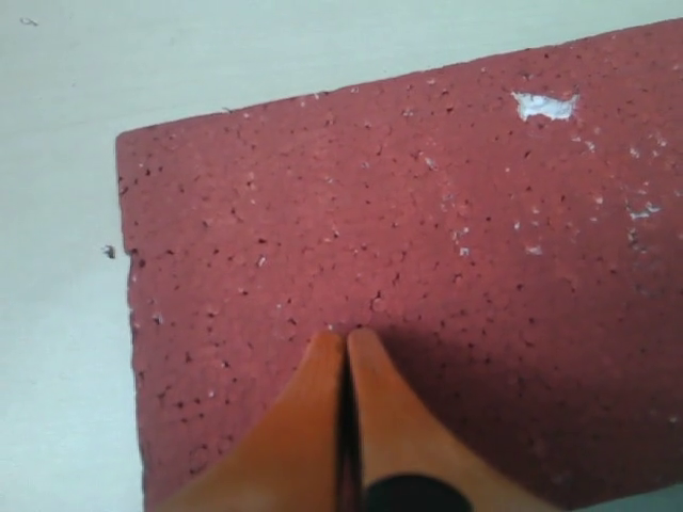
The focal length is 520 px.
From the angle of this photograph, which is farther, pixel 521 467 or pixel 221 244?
pixel 221 244

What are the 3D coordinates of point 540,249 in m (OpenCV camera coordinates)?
(0.054, 0.005, 0.143)

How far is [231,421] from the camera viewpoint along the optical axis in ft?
0.438

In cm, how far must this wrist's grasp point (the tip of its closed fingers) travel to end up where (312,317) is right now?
2.4

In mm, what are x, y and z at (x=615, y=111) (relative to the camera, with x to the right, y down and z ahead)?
(80, -35, 154)

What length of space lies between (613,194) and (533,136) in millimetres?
27

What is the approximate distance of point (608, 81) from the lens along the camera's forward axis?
0.157m

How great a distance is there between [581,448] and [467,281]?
4.7 centimetres

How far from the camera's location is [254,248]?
147 mm

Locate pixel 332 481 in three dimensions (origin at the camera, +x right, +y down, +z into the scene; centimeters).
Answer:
(-0.1, 3.0, 6.4)

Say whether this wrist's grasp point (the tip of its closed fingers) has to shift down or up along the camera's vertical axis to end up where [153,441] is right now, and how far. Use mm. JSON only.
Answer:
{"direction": "down", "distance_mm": 21}

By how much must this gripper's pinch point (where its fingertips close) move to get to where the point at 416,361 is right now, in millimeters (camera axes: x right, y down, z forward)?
(18, 1, 15)

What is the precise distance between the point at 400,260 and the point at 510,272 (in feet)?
0.096

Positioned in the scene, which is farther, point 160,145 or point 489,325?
point 160,145

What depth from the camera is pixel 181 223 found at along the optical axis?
151 millimetres

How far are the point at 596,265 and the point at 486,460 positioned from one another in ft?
0.191

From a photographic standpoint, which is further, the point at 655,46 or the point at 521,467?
the point at 655,46

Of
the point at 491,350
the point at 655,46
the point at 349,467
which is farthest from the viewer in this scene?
the point at 655,46

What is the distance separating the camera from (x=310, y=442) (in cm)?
7.4

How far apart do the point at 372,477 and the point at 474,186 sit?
0.101 meters

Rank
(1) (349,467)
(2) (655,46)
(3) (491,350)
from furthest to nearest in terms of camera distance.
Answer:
(2) (655,46) → (3) (491,350) → (1) (349,467)

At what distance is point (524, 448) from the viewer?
0.128m

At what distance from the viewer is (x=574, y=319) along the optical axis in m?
0.137

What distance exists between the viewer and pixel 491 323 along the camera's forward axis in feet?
0.450

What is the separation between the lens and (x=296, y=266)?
5.69 inches

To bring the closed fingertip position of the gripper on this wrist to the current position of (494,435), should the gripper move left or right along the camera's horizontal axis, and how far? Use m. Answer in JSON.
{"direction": "right", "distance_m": 0.036}

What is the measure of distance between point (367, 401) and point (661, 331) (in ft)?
0.301
